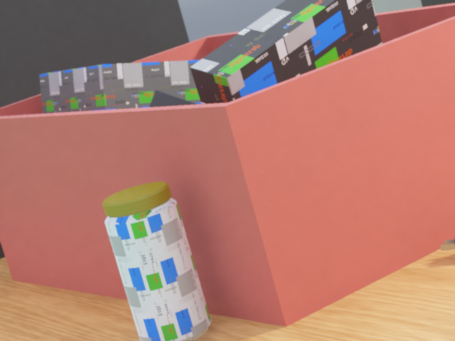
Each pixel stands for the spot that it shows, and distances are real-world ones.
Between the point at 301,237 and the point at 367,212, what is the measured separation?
8.5cm

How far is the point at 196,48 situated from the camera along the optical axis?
1.952 meters

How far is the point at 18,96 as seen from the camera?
1970mm

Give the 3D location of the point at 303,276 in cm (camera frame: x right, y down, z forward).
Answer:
(7.3, 10.2, 132.3)

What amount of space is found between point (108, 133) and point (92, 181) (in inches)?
3.48

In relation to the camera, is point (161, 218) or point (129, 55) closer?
point (161, 218)

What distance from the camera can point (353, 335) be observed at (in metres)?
1.236

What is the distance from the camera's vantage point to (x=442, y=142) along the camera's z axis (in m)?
1.424

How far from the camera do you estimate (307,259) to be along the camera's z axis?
4.350 feet

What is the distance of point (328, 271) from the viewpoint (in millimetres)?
1340

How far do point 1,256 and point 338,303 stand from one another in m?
0.756

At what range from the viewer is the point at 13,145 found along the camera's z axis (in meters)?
1.669

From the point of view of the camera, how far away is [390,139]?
4.540 feet

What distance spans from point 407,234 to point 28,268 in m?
0.566

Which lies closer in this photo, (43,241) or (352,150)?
(352,150)

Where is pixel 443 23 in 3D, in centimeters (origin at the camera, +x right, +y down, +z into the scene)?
(22.4, -15.2, 142.4)

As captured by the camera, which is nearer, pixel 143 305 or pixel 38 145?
pixel 143 305
